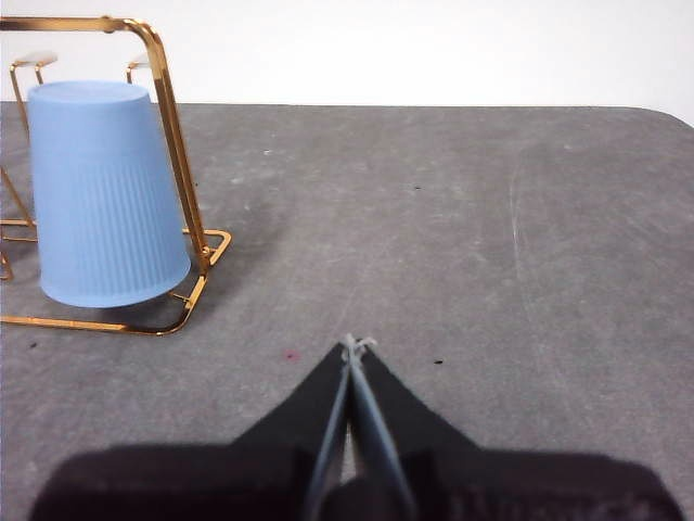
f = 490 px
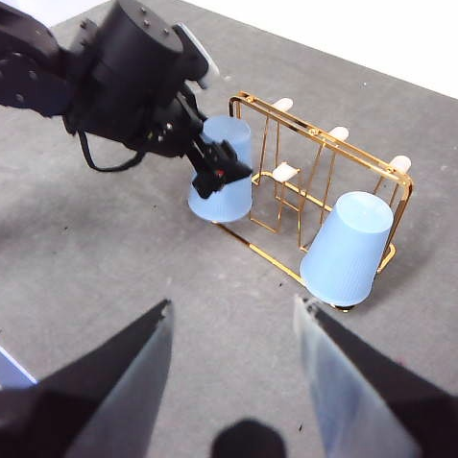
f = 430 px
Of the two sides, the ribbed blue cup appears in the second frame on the right.
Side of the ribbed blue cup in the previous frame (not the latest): left.
